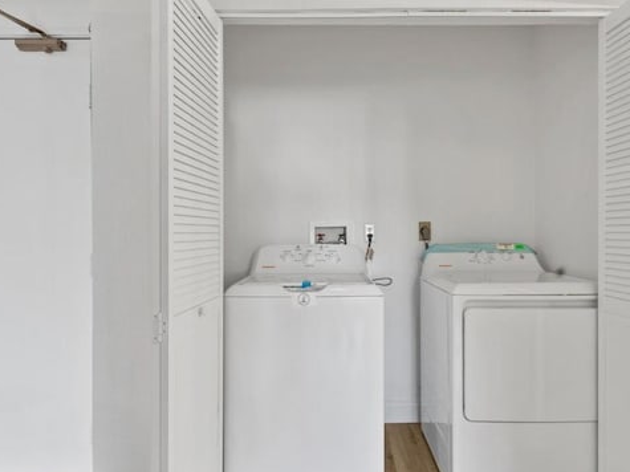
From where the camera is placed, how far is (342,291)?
222cm

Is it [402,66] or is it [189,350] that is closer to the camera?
[189,350]

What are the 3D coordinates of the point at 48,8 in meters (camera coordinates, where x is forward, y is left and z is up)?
(2.59, 1.20, 1.03)

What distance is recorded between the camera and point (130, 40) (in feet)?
6.91

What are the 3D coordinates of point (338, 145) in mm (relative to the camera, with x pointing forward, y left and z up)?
(3153, -137, 515)

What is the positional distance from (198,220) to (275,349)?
63cm

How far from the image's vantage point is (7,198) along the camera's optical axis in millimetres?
2623

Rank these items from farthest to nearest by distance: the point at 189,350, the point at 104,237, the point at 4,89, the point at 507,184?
the point at 507,184 → the point at 4,89 → the point at 104,237 → the point at 189,350

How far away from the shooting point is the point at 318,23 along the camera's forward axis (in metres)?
2.23

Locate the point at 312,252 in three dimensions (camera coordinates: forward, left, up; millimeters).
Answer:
(2979, 12, -89)

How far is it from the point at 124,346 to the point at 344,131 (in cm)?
169

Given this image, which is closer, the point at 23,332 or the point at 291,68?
the point at 23,332

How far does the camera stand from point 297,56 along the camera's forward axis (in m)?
3.17

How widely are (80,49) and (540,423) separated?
2.54 meters

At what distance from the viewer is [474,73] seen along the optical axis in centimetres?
314

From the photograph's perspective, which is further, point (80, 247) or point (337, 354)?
point (80, 247)

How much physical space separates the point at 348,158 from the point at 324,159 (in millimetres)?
136

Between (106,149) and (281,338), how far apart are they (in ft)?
3.20

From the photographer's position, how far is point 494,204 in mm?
3142

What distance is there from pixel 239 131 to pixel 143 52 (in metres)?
1.08

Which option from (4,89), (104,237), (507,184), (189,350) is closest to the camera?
(189,350)

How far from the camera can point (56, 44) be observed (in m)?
2.54

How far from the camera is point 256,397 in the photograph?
222cm
